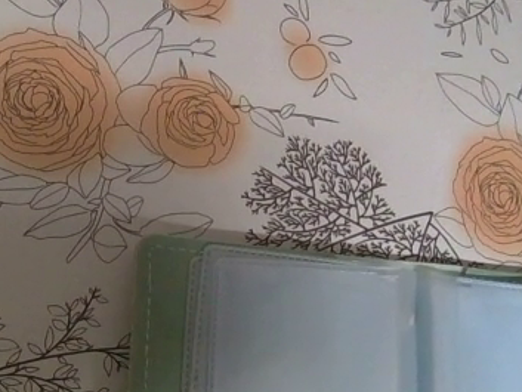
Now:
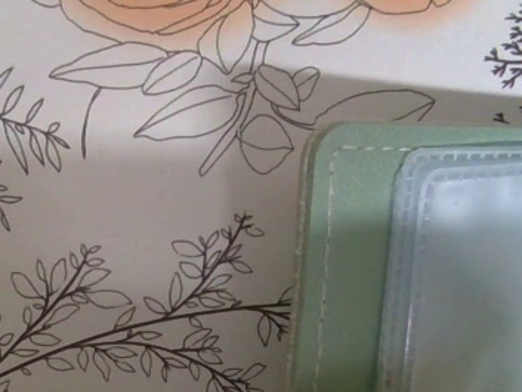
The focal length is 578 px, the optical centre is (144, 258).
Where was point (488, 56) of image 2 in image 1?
[243, 195]
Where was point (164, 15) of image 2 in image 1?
[45, 159]
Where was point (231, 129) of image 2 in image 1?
[87, 233]
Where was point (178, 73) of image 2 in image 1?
[53, 196]
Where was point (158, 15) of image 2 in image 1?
[41, 158]
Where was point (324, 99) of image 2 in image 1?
[146, 217]
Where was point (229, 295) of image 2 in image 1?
[85, 341]
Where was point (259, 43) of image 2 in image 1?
[105, 180]
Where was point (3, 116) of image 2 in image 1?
out of view
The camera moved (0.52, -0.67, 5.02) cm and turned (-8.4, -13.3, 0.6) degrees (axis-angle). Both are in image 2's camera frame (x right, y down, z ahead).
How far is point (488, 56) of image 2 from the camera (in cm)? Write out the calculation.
In image 1: (243, 195)
Lens distortion: too large to triangulate
Depth by eye ≈ 9.7 cm
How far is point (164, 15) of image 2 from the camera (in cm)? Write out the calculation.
In image 1: (45, 159)
Lens distortion: small
Without the rotation = (45, 159) rotated by (8.4, 13.3, -0.6) degrees = (178, 71)
Disparity in y = 71 − 15 = 56 px
Pixels from centre = 71 − 258 = -187 px
Depth = (focal length × move down − pixels from centre × move ahead) ÷ disparity = (578 × (-0.67) − (-187) × 5.02) ÷ 56 = (-387.26 − (-938.74)) ÷ 56 = 551.48 ÷ 56 = 9.8 cm
